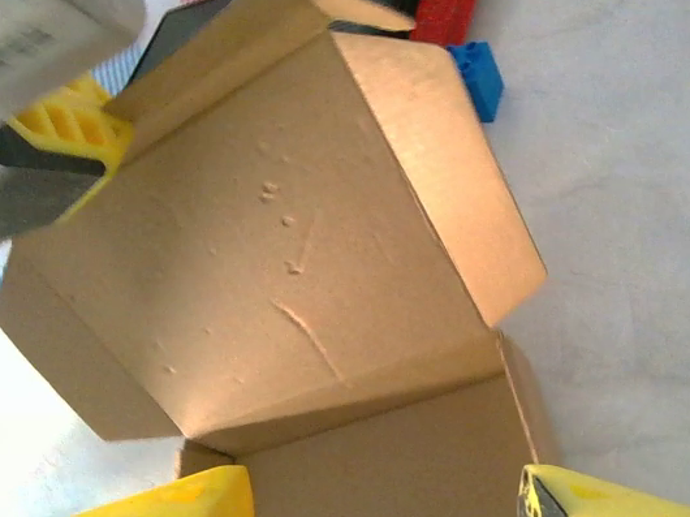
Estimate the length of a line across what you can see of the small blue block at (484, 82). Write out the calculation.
Physical size ~ 4.6 cm
Edges: (466, 44), (497, 110)
Size in the image = sqrt((497 - 466)**2 + (110 - 44)**2) = 73 px
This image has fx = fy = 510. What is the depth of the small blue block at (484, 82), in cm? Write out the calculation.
Distance from the camera = focal length * physical size / size in the image = 510 * 4.6 / 73 = 32.1 cm
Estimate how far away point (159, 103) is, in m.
0.173
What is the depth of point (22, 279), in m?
0.258
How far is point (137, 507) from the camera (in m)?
0.074
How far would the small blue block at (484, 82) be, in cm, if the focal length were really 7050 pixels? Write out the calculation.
Distance from the camera = focal length * physical size / size in the image = 7050 * 4.6 / 73 = 444.2 cm
